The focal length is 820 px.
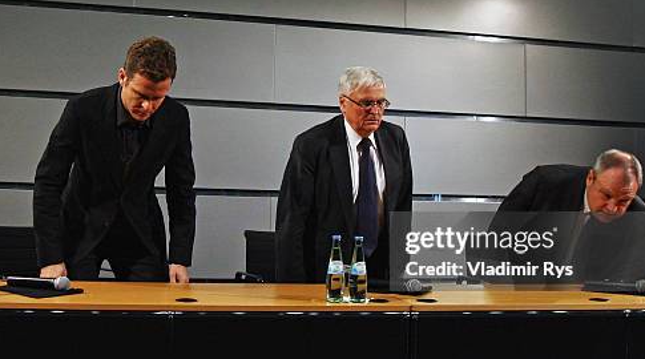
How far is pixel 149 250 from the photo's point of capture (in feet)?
9.93

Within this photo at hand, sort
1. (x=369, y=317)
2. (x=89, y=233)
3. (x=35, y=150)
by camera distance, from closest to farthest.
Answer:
(x=369, y=317)
(x=89, y=233)
(x=35, y=150)

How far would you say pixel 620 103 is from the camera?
4945mm

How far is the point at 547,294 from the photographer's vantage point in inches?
110

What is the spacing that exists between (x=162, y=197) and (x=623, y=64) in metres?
2.84

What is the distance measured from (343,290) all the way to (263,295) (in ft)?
0.87

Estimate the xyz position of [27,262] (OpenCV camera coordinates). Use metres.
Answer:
(-1.27, 0.36, 3.54)

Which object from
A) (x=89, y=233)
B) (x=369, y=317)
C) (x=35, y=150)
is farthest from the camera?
(x=35, y=150)

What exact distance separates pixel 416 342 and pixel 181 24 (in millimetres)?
2615

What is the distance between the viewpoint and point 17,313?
83.3 inches

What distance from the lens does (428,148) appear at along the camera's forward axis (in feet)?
15.4

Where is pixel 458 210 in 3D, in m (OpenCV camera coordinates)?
(0.77, 0.18, 4.69)

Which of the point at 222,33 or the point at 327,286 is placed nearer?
the point at 327,286

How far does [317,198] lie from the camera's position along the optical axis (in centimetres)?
330

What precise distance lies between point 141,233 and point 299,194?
67cm

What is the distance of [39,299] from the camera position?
2.20 metres

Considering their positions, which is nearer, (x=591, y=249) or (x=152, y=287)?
(x=152, y=287)

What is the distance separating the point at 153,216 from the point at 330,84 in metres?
1.76

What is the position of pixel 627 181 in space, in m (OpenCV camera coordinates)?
(1.15, 0.01, 3.11)

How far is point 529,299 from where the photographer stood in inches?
102

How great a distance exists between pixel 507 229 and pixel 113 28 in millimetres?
2480

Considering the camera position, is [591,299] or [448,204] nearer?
[591,299]

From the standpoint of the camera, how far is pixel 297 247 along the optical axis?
325cm
